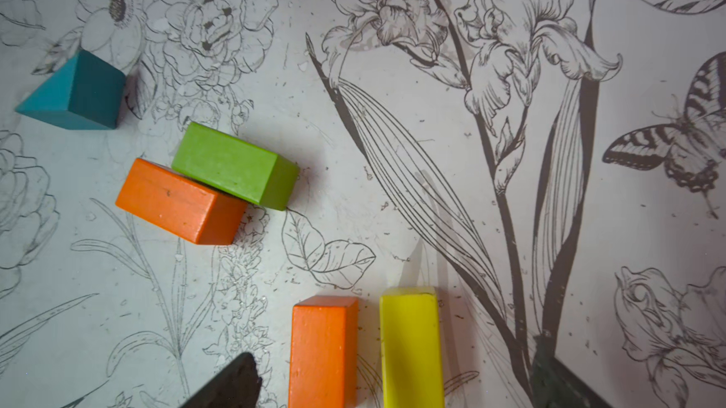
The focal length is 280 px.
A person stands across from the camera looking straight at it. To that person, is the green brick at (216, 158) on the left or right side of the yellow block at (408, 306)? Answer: right
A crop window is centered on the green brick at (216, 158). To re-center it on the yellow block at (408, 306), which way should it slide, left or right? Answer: right
